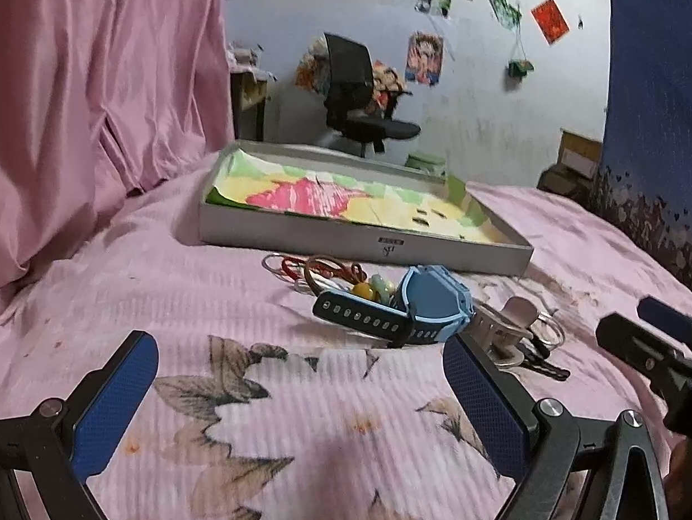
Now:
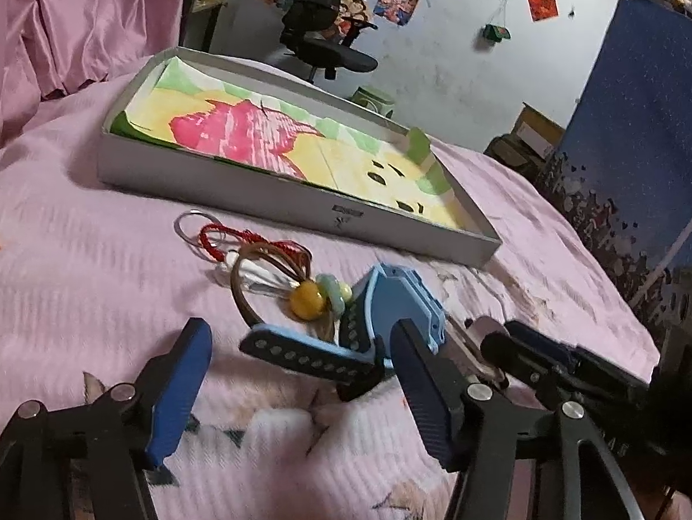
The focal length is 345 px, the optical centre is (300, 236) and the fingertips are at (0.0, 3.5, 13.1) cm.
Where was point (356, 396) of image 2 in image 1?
[401, 346]
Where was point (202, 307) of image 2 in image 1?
[286, 301]
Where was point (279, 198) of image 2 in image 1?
[337, 239]
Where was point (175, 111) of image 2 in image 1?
[248, 191]
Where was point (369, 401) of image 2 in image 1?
[412, 349]
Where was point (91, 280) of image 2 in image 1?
[209, 290]
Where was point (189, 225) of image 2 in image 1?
[273, 262]
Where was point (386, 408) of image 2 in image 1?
[425, 353]
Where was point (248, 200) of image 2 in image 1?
[314, 244]
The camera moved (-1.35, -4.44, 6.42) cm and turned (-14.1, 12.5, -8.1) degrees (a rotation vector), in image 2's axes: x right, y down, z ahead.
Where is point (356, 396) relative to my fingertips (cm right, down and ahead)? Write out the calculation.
In image 1: (401, 346)
Lens distortion: large, but it has little effect on this depth
With the camera's turn undone = (401, 346) rotated by (14.1, -12.5, 8.1) degrees = (311, 262)
Parallax in y = 262 - 396 = -134 px
Pixels from centre = 262 - 236 = 26 px
Depth = (focal length × move down - pixels from centre × move ahead) / parallax = (345 × (-4.44) - 26 × 6.42) / (-134) = (-1531.8 - 166.92) / (-134) = -1698.72 / (-134) = 12.7 cm
Right of the camera ≈ 2.3 cm
Down from the camera ≈ 6.4 cm
Offset = (right, down, depth) - fingertips = (2.3, 6.4, 12.7) - (0.0, 3.5, 13.1) = (2.3, 2.9, -0.4) cm
Between the fingers? no
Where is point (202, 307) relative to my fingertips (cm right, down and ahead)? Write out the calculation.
In image 1: (286, 301)
Lens distortion: small
With the camera's turn undone = (286, 301) rotated by (14.1, -12.5, 8.1) degrees = (206, 208)
Parallax in y = 208 - 307 = -99 px
Pixels from centre = 208 - 236 = -28 px
Depth = (focal length × move down - pixels from centre × move ahead) / parallax = (345 × (-4.44) - (-28) × 6.42) / (-99) = (-1531.8 - (-179.76)) / (-99) = -1352.04 / (-99) = 13.7 cm
Right of the camera ≈ -4.1 cm
Down from the camera ≈ 2.9 cm
Offset = (right, down, depth) - fingertips = (-4.1, 2.9, 13.7) - (0.0, 3.5, 13.1) = (-4.1, -0.6, 0.6) cm
Between the fingers? maybe
